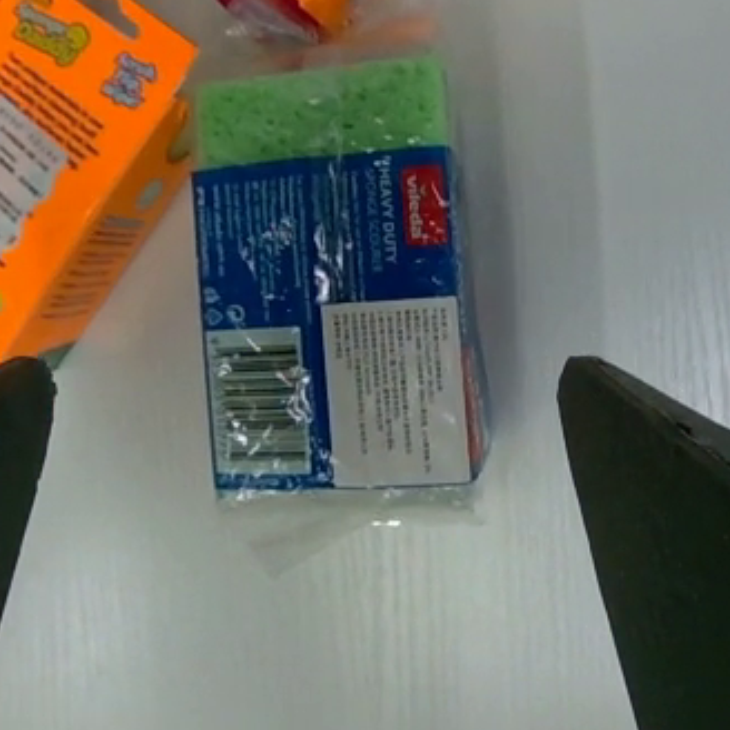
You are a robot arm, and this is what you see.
The photo shows the orange box at x=43, y=165, relative to the green sponge pack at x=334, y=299, on the left.
Along the image's vertical axis, the green sponge pack is displaced from the orange box at x=43, y=165 in this direction: down.
